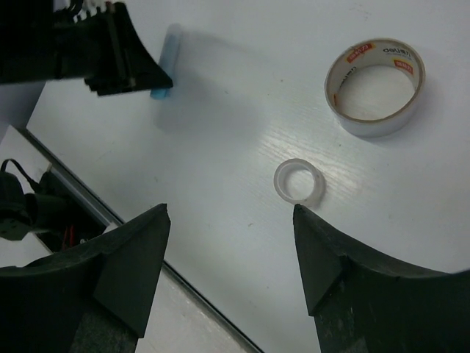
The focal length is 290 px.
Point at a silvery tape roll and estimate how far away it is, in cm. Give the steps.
Location: (385, 51)
Edge pixels: (329, 72), (417, 101)
Apparent size = √((417 − 329)² + (101 − 72)²) = 93 px
Actual size ≈ 8.4 cm
Depth = focal length × actual size / apparent size = 290 × 8.4 / 93 = 26.2 cm
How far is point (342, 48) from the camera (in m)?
0.324
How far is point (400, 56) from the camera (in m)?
0.270
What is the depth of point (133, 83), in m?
0.338
